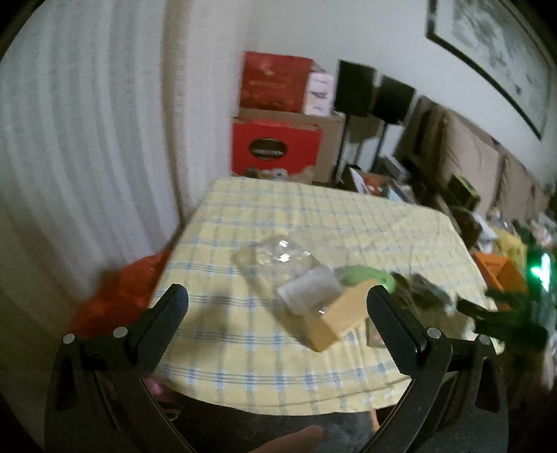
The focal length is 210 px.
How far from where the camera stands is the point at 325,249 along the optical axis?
31.5 centimetres

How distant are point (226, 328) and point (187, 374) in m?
0.068

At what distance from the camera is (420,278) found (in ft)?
0.931

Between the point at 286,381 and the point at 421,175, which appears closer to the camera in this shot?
the point at 286,381

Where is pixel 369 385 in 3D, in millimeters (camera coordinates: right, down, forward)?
(97, 167, 161)

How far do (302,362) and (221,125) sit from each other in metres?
0.482

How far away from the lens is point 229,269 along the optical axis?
0.884 ft

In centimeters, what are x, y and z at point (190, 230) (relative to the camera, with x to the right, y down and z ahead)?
(-13.3, 1.0, 31.5)

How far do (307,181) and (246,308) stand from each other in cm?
57.3

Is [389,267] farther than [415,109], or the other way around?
[415,109]

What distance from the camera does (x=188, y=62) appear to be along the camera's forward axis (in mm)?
241

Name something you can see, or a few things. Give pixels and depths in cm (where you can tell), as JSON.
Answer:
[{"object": "clear plastic pack", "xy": [279, 261]}, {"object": "tan box", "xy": [343, 319], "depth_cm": 16.9}]

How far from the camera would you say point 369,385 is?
0.160 metres

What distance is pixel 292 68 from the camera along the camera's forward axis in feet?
1.871

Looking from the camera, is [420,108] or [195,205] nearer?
[195,205]

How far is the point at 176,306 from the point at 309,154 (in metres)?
0.658

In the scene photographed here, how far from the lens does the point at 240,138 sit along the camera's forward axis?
614mm

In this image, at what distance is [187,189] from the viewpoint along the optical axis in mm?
378
